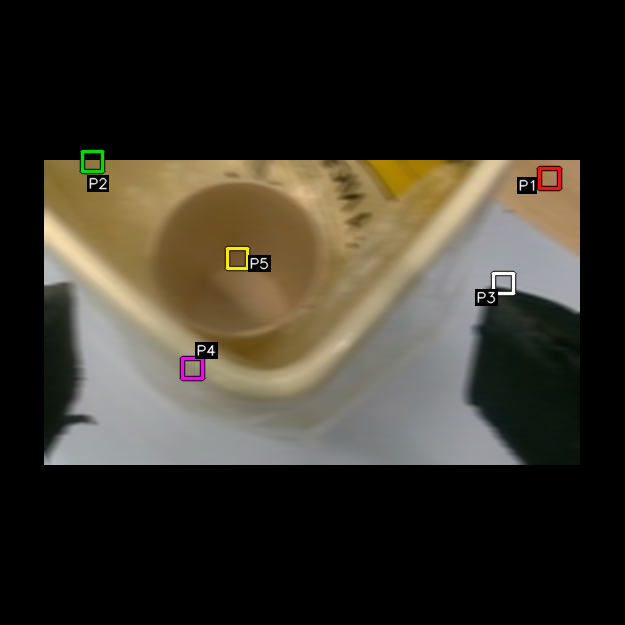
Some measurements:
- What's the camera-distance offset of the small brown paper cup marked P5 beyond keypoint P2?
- 6.0 cm.
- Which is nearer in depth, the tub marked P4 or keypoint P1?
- The tub marked P4.
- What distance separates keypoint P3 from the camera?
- 34.3 cm.
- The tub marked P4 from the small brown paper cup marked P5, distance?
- 15.0 cm.
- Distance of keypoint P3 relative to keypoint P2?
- 24.4 cm.
